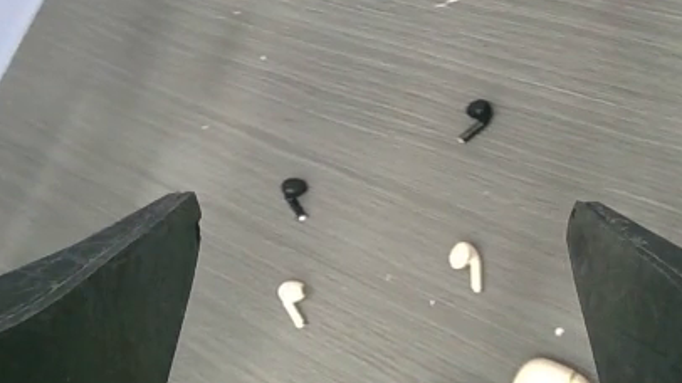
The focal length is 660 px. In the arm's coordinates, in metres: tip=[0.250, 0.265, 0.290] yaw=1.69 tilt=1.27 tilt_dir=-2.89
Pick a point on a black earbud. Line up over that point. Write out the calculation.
Black earbud: at (481, 110)
Spot straight below the gripper: (569, 327)
Error right in the image ≈ -0.042 m
Error up in the image ≈ 0.139 m
Image right, in the arm's axes = (cos(yaw), sin(yaw)) = (cos(1.69), sin(1.69)) = (-0.119, 0.993)
Image up, in the arm's axes = (-sin(yaw), cos(yaw)) = (-0.993, -0.119)
Move = error right × image right + error up × image up = -0.042 × (-0.119, 0.993) + 0.139 × (-0.993, -0.119) = (-0.133, -0.058) m
New position = tip + move = (0.250, 0.265) + (-0.133, -0.058) = (0.117, 0.207) m
Distance to move = √((-0.133)² + (-0.058)²) = 0.145 m
Lined up to begin with (within 0.02 m)? 0.145 ≥ 0.02, so no
